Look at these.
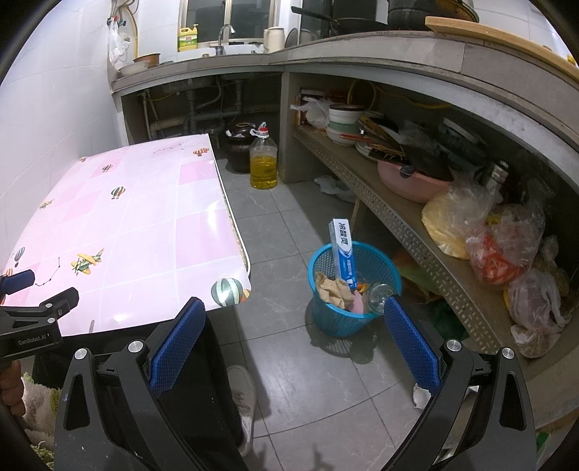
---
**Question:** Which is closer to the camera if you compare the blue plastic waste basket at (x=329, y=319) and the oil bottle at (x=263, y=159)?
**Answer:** The blue plastic waste basket is nearer.

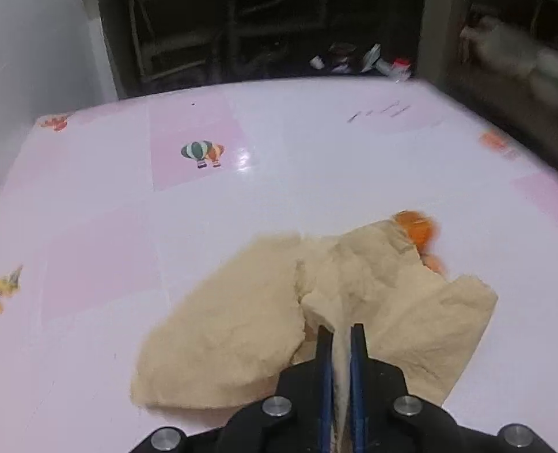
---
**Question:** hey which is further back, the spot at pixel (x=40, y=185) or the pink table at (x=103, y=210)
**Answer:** Looks like the spot at pixel (x=40, y=185).

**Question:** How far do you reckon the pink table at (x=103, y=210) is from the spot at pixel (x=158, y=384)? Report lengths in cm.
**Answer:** My estimate is 17.7 centimetres.

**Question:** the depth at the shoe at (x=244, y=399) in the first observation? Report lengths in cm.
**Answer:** Close to 41.0 centimetres.

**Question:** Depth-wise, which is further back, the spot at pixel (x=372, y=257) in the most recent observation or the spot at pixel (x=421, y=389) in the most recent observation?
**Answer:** The spot at pixel (x=372, y=257) in the most recent observation, it's more distant.

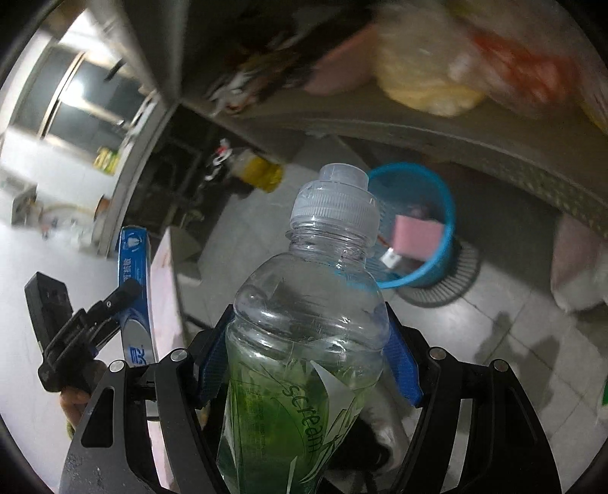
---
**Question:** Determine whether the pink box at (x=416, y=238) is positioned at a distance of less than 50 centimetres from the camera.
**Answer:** yes

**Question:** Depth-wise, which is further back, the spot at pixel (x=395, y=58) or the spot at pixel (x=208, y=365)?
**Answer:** The spot at pixel (x=395, y=58) is further away.

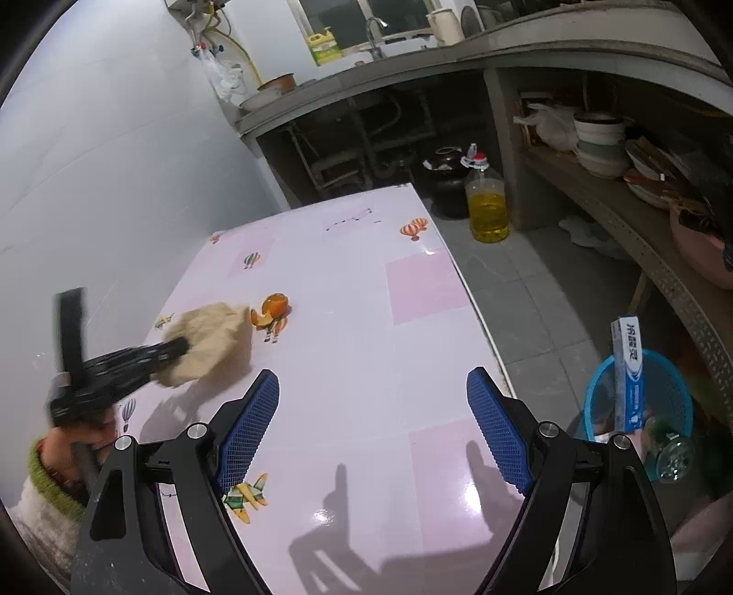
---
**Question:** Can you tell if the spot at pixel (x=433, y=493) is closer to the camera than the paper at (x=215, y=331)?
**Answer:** yes

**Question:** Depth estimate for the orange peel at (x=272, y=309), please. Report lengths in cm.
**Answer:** 31.2 centimetres, roughly.

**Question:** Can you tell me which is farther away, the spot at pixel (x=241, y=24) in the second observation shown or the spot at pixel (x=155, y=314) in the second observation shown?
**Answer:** The spot at pixel (x=241, y=24) in the second observation shown sits farther back.

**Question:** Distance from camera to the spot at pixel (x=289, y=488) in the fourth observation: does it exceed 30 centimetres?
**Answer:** no

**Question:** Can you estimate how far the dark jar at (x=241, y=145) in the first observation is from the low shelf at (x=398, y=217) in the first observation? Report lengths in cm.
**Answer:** 103.3 centimetres or so.

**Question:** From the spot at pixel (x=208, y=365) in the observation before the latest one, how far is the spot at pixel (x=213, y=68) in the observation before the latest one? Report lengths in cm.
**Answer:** The distance is about 108.5 centimetres.

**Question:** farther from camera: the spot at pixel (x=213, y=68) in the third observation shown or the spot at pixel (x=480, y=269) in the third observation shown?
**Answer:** The spot at pixel (x=213, y=68) in the third observation shown is more distant.

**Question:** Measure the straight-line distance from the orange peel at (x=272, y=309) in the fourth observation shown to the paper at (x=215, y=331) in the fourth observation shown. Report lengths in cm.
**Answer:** I get 7.6 centimetres.

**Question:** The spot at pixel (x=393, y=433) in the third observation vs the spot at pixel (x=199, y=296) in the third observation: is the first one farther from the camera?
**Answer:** no

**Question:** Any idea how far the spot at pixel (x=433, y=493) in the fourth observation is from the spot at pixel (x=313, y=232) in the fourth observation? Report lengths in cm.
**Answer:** 41.8 centimetres

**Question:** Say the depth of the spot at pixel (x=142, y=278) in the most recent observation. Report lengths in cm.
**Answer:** 46.4 centimetres or so.

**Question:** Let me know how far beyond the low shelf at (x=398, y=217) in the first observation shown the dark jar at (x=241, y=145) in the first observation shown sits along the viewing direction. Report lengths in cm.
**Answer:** I'd say 71.5 centimetres.

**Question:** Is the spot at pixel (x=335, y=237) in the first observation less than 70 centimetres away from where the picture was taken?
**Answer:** yes

